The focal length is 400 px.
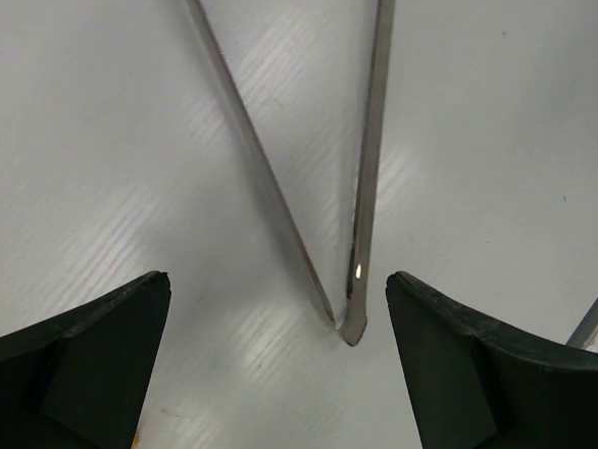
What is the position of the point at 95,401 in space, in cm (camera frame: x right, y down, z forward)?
(-4.9, 4.3, 9.3)

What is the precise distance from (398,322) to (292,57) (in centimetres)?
15.6

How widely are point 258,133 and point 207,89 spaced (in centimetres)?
3.5

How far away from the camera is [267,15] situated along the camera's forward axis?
0.710ft

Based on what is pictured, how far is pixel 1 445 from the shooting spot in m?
0.066

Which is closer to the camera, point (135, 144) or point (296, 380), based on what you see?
point (135, 144)

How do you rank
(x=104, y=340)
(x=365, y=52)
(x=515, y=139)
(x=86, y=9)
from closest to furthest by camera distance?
(x=104, y=340) → (x=86, y=9) → (x=365, y=52) → (x=515, y=139)

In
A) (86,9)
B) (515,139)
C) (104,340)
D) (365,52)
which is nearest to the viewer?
(104,340)

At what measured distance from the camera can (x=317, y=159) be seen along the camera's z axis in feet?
0.740

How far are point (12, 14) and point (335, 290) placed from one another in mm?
214

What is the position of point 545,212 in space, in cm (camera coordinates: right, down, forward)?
(16.1, -0.8, 26.2)

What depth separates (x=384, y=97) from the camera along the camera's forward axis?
0.765 ft

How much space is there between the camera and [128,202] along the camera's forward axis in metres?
0.203

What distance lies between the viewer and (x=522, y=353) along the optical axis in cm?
7.0

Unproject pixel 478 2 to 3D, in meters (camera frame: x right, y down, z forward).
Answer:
(0.109, -0.135, 0.246)

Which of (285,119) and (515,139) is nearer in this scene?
(285,119)

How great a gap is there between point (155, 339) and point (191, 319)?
3.09 inches

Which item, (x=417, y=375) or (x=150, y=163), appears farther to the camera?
(x=150, y=163)

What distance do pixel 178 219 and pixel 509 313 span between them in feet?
0.705

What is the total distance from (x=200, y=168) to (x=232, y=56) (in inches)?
2.45

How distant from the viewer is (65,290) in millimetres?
197

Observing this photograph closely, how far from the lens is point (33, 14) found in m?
0.191

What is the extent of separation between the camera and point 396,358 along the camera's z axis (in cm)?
24.0
